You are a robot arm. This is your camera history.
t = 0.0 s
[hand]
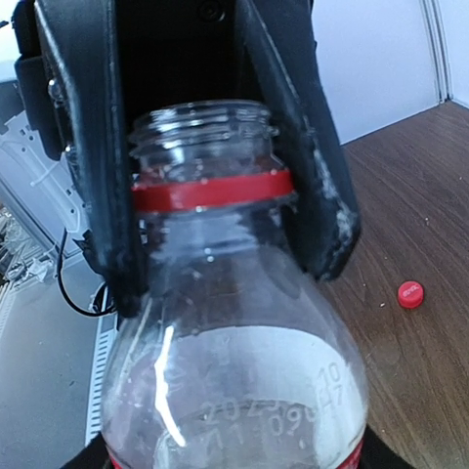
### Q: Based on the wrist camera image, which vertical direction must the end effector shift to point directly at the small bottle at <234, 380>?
up

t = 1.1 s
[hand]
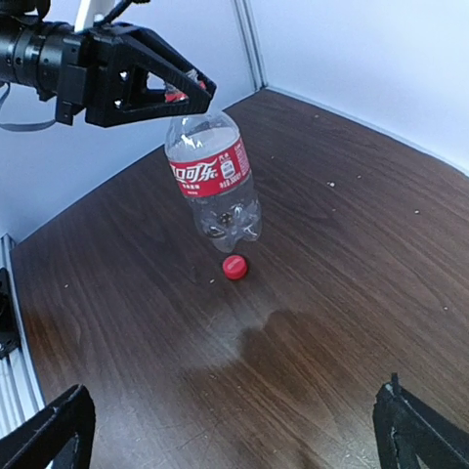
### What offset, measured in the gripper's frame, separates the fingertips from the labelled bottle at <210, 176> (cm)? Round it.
left by 2, then up by 3, then forward by 18

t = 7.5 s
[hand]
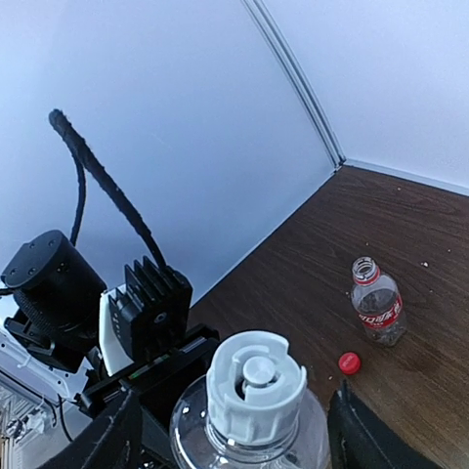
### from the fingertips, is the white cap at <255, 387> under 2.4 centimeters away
yes

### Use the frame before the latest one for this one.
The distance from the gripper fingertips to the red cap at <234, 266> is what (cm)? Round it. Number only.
33

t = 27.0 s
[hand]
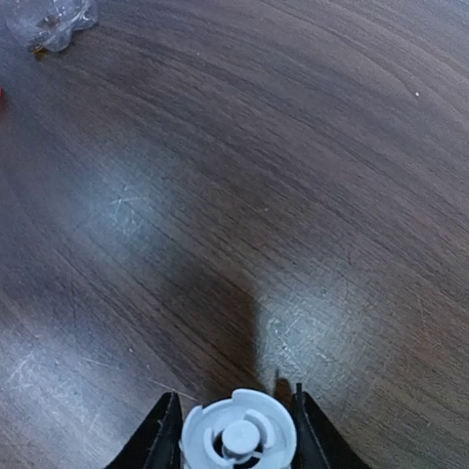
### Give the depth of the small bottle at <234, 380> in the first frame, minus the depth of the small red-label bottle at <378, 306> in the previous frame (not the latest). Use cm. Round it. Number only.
-31

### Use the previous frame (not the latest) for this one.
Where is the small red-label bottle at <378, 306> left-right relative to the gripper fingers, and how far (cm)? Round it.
right by 18

